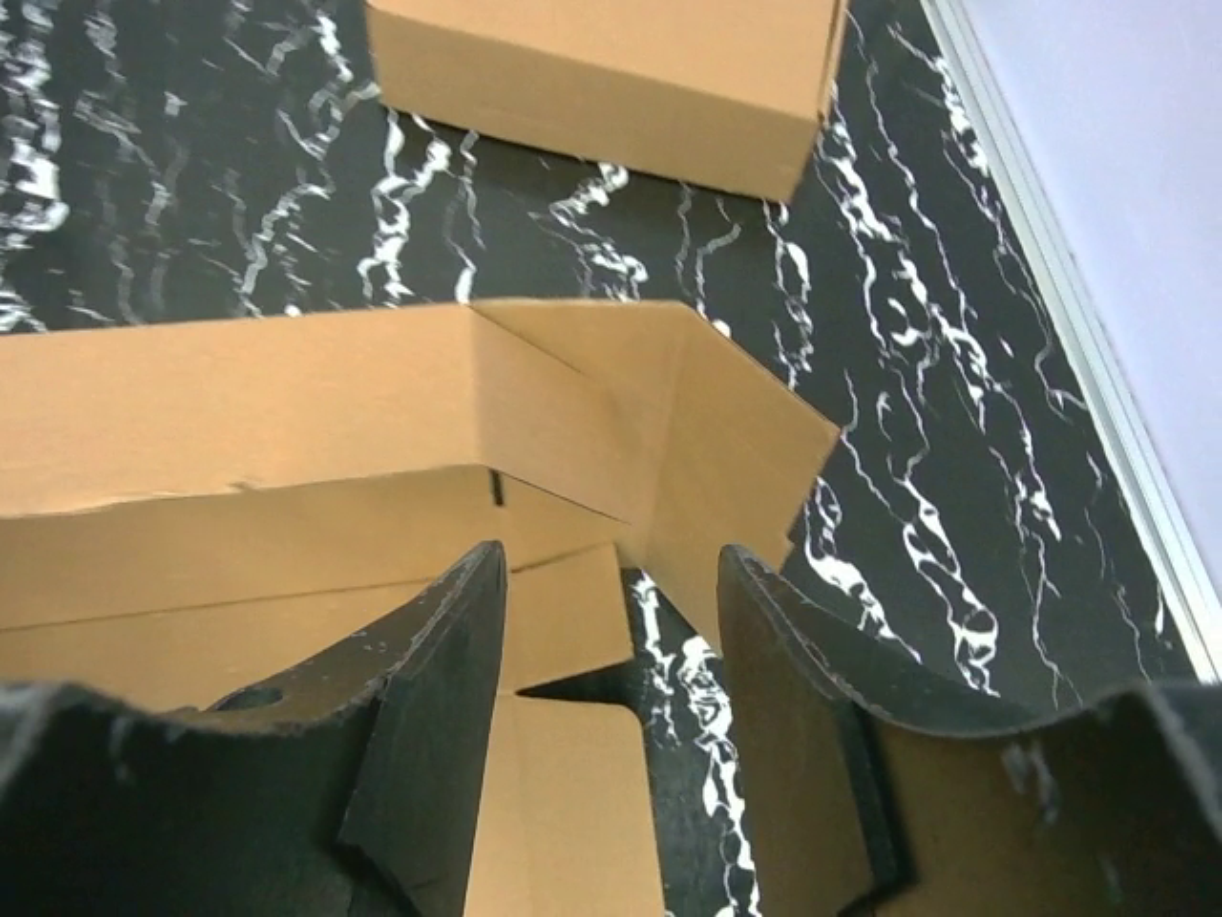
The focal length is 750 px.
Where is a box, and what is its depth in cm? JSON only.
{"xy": [694, 90], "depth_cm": 40.3}
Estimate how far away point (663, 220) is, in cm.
44.8
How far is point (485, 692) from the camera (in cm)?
12.5
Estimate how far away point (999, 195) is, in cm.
48.1
